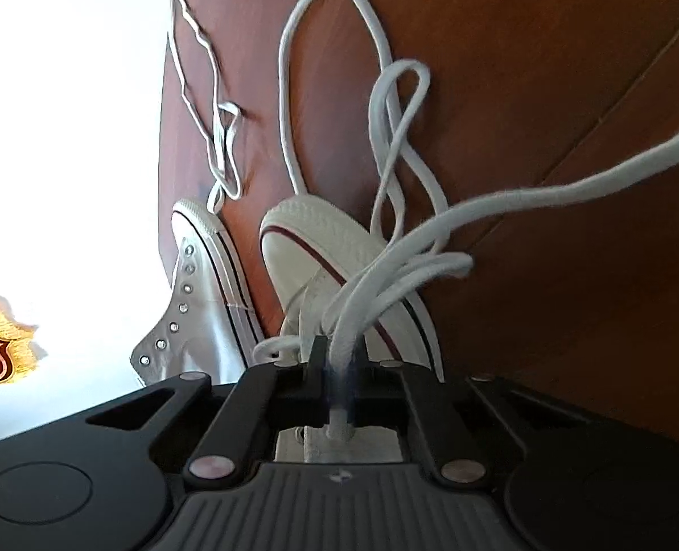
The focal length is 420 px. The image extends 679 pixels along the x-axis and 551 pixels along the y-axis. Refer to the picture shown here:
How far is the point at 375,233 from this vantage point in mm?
183

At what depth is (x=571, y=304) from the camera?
0.421 feet

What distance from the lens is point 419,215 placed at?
0.178m

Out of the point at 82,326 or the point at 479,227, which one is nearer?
the point at 479,227

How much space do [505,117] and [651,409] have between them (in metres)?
0.111

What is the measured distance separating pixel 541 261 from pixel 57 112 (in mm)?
655

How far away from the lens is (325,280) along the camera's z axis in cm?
17.9

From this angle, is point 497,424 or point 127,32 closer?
point 497,424

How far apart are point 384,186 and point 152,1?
0.477 meters

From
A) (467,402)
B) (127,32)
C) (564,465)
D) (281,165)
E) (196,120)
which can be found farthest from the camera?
(127,32)

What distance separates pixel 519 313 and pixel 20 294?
107.6 centimetres

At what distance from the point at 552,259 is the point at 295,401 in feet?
0.310

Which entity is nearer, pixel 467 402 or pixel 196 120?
pixel 467 402

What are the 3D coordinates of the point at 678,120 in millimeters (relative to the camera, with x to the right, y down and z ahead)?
(89, -38, 79)

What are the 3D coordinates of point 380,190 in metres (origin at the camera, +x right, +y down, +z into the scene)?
(0.018, -0.036, 0.180)

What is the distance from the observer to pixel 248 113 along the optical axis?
0.298 meters

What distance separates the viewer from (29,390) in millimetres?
1282

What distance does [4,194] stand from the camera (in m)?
0.562

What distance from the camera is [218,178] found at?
37.5cm

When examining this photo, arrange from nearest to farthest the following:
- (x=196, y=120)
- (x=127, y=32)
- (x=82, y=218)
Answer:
(x=196, y=120) → (x=127, y=32) → (x=82, y=218)

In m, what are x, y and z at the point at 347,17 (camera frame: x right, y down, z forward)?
(0.004, -0.123, 0.177)

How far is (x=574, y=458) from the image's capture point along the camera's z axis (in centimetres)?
5.8

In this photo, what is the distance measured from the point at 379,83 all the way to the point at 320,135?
0.069 meters
